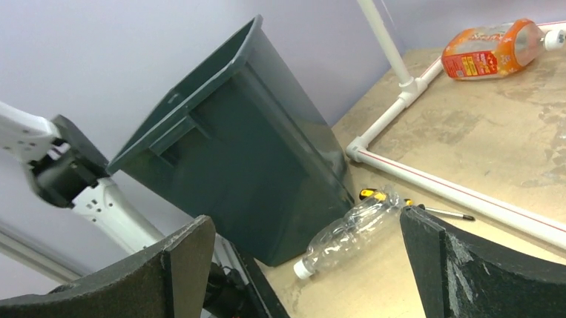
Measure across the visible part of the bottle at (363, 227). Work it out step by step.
Physical size ≈ 19.6 cm
Endpoints: (295, 272), (403, 202)
Size in pixels = √((403 − 295)² + (272 − 202)²) = 129 px
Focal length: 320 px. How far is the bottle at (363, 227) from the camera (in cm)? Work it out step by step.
Depth = focal length × physical size ÷ size in pixels = 320 × 19.6 ÷ 129 = 48.6 cm
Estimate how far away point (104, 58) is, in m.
0.67
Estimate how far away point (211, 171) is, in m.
0.44
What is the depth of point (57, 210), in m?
0.68
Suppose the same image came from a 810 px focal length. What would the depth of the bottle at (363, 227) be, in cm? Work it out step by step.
Depth = focal length × physical size ÷ size in pixels = 810 × 19.6 ÷ 129 = 123.1 cm
